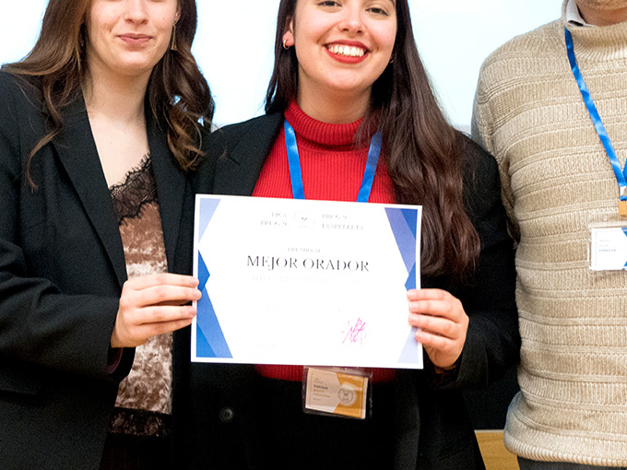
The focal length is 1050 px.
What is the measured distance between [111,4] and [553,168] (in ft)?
2.25

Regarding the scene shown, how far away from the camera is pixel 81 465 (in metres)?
1.37

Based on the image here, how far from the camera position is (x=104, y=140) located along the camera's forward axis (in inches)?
59.8

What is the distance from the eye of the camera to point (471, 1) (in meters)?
3.31

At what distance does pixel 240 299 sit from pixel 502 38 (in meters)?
2.18

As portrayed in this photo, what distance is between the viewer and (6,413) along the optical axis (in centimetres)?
137

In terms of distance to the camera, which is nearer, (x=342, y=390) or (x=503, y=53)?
(x=342, y=390)

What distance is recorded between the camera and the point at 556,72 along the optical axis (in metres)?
1.61

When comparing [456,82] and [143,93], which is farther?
[456,82]

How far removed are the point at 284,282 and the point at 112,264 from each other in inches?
9.2

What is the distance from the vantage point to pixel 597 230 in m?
1.48

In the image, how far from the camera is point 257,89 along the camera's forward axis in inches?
127

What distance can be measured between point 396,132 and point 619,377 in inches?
18.1

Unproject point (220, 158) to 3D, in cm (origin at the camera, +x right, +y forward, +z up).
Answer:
(-14, 156, 11)

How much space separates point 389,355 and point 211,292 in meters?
0.25

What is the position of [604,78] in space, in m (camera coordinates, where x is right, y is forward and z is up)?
(0.43, 1.55, 0.23)

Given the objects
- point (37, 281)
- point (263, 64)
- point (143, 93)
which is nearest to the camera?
point (37, 281)

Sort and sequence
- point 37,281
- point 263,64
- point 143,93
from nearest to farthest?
point 37,281, point 143,93, point 263,64

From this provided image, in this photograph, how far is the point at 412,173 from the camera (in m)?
1.52

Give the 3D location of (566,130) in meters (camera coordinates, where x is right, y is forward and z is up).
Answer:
(0.37, 1.55, 0.15)

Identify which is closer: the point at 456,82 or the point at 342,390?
the point at 342,390

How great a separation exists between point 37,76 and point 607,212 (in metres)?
0.83

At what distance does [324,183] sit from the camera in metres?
1.55
